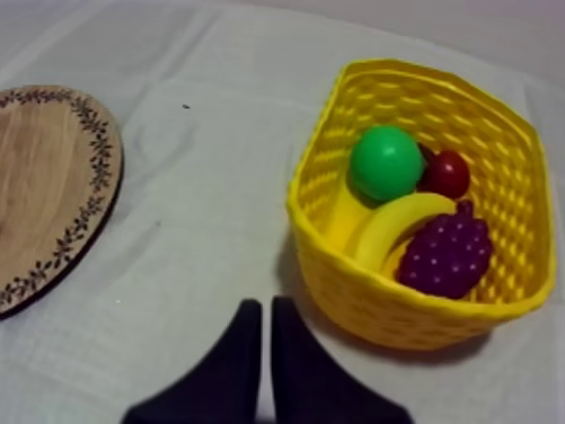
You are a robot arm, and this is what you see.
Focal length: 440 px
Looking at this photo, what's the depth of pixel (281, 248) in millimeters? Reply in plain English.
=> Roughly 349 millimetres from the viewpoint.
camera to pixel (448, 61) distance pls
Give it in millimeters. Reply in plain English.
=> Close to 546 millimetres.
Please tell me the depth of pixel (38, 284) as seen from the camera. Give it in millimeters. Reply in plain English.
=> Roughly 298 millimetres from the viewpoint.
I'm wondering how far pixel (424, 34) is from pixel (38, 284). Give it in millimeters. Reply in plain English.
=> Roughly 564 millimetres.
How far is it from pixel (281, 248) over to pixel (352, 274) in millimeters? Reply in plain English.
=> Roughly 125 millimetres in a straight line.
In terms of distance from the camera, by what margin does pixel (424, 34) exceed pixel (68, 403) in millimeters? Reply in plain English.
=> Approximately 309 millimetres.
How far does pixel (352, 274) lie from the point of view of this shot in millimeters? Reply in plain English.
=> Roughly 230 millimetres.
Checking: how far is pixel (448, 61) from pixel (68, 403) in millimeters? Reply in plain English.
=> Around 583 millimetres, point to point.
